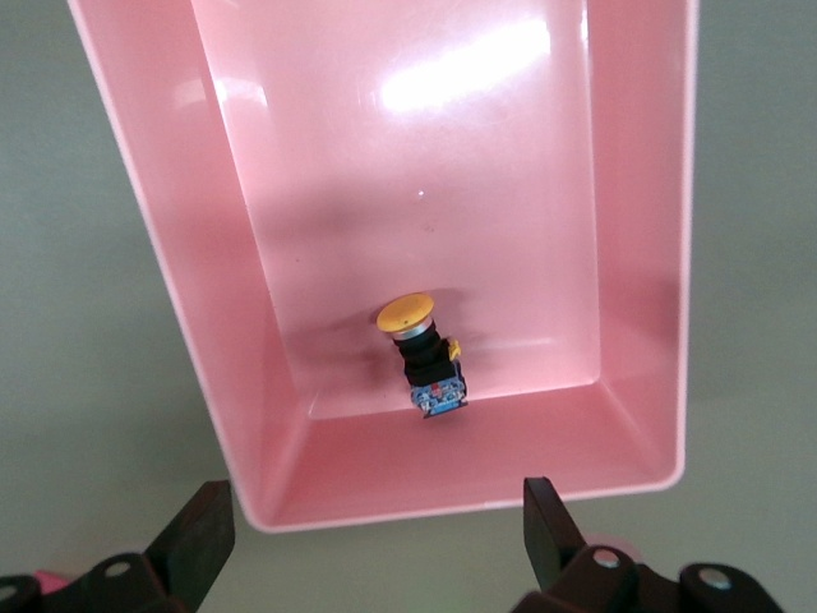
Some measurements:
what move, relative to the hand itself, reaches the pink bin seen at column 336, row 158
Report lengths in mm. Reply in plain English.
34 millimeters to the left, 134 millimeters up and 155 millimeters forward, gripper frame.
